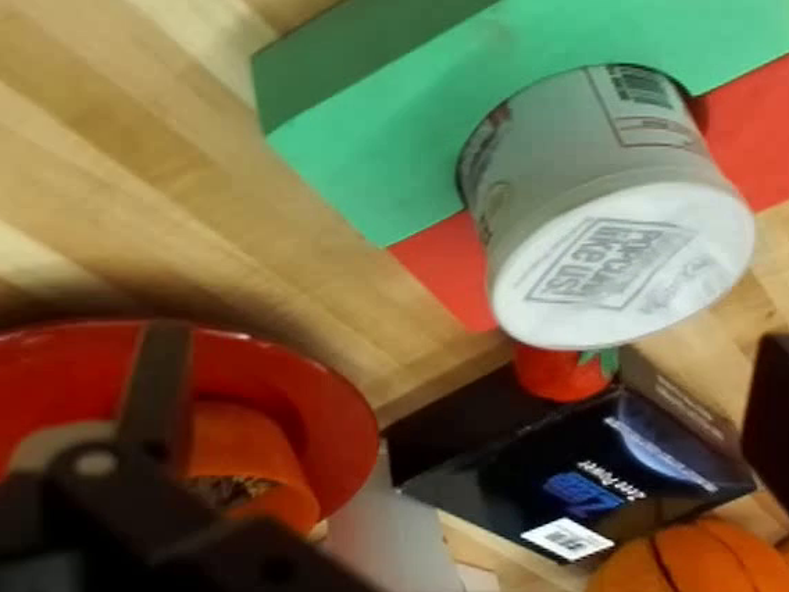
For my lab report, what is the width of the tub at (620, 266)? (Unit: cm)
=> approximately 7.2 centimetres
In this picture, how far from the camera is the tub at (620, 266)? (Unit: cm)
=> approximately 30.4 centimetres
